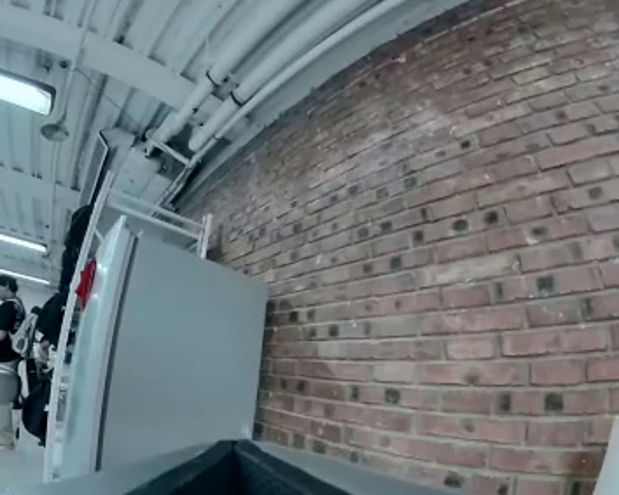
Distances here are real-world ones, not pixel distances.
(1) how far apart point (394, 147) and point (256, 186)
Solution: 2.4 feet
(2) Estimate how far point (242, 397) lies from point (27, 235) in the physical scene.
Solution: 14.7 feet
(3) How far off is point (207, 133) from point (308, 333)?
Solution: 4.4 feet
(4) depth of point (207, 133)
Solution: 5.0 feet
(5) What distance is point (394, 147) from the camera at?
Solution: 3.0 feet
